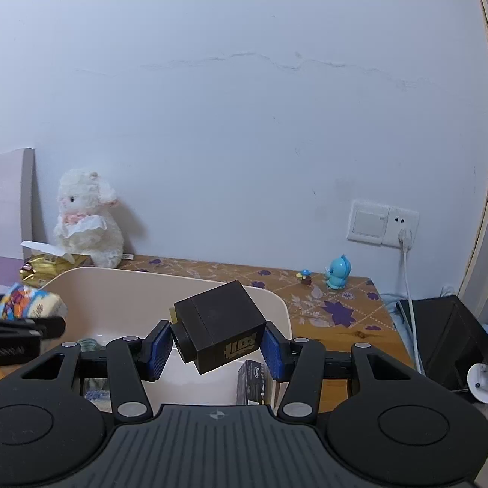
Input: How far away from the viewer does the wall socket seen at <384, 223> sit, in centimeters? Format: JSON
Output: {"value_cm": 53.1}
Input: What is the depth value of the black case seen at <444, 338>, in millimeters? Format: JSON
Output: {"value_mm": 433}
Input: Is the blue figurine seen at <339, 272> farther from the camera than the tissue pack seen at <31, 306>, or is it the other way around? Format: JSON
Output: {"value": "blue figurine"}
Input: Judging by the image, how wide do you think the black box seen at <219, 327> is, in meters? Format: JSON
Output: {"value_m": 0.042}
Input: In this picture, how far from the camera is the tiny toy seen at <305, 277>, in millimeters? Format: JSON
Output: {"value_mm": 559}
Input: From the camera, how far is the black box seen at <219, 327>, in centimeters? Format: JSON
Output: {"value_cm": 12.6}
